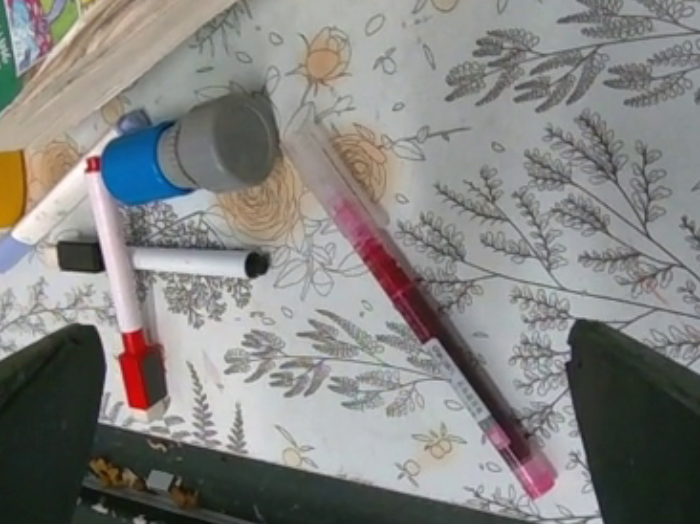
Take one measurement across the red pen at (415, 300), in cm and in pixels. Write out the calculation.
True size ≈ 14.2 cm
Edges: (294, 129), (549, 488)
Size in the image = √((549 − 294)² + (488 − 129)²) = 440 px
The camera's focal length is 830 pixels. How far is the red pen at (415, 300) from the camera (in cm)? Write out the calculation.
Depth = focal length × true size / size in the image = 830 × 14.2 / 440 = 26.8 cm
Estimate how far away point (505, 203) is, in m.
0.254
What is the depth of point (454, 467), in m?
0.280
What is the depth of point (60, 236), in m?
0.366
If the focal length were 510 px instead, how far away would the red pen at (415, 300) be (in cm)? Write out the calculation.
Depth = focal length × true size / size in the image = 510 × 14.2 / 440 = 16.5 cm
